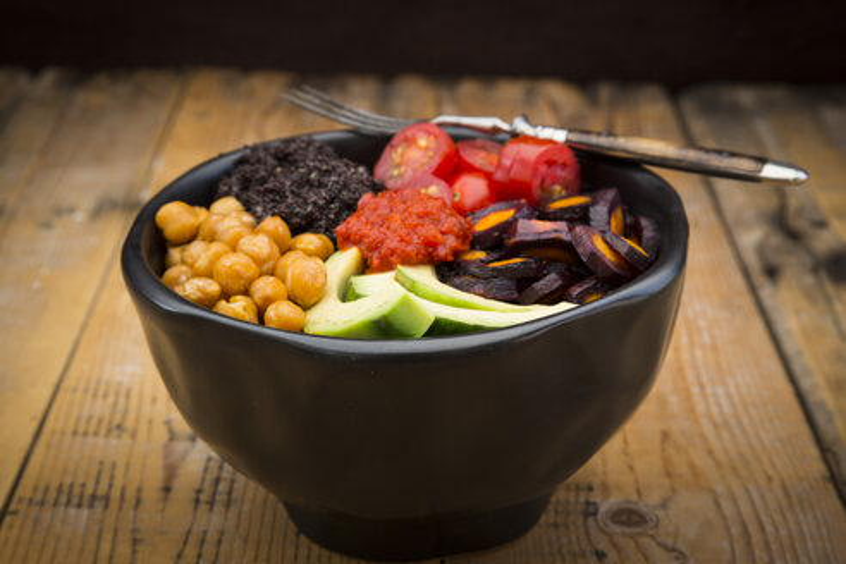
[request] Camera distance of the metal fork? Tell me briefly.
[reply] Depth: 505 mm.
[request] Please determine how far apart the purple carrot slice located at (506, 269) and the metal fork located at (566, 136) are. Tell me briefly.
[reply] Roughly 69 mm in a straight line.
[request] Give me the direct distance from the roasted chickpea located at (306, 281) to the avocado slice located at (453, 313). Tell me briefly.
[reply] Close to 50 mm.
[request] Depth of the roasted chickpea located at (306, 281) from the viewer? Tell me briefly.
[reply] Roughly 448 mm from the viewpoint.
